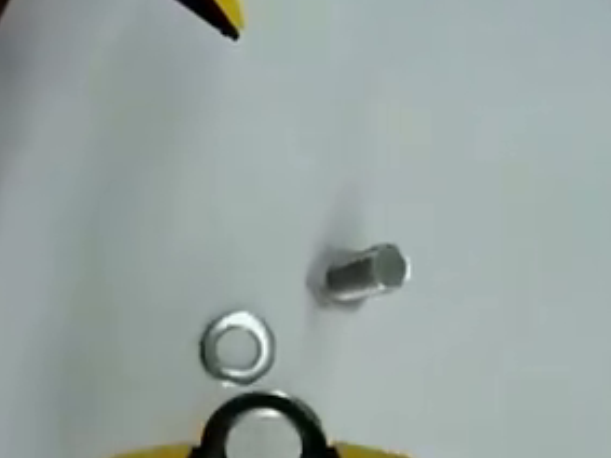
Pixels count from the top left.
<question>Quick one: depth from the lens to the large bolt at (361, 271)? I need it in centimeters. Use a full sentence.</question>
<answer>The distance between the lens and the large bolt at (361, 271) is 18.2cm.</answer>
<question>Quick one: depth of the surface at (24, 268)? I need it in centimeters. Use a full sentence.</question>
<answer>The distance between the lens and the surface at (24, 268) is 20.1cm.</answer>
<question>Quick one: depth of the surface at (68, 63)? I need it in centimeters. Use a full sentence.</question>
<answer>The distance between the lens and the surface at (68, 63) is 22.6cm.</answer>
